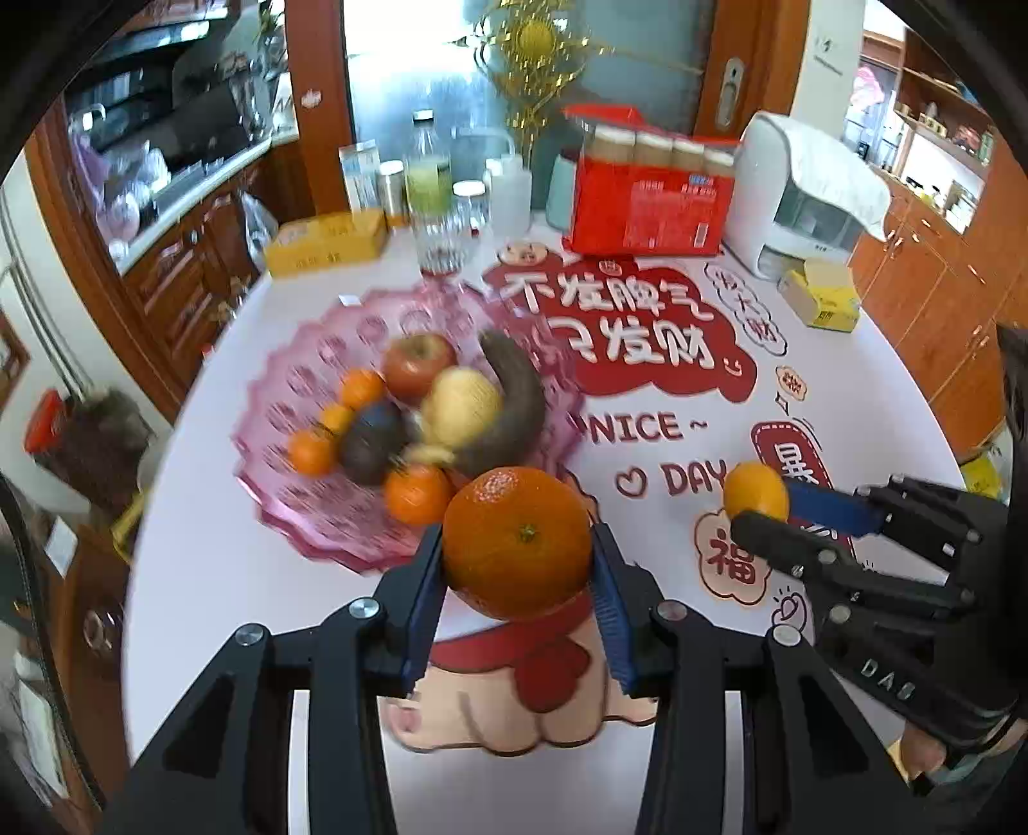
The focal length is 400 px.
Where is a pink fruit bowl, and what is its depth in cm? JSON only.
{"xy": [309, 514], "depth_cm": 24.5}
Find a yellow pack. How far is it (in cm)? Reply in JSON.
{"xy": [826, 296], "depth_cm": 45.5}
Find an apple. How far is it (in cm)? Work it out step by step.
Position in the image: (418, 363)
Opposite edges: (388, 390), (441, 334)
Span in pixels = sqrt((441 - 388)^2 + (390 - 334)^2) = 77 px
Actual span: about 6.5 cm
Depth = focal length * actual span / span in pixels = 400 * 6.5 / 77 = 33.8 cm
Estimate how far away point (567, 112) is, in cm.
37.3
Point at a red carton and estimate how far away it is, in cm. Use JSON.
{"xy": [649, 200], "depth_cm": 45.7}
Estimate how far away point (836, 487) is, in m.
0.324
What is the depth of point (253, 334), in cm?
42.3
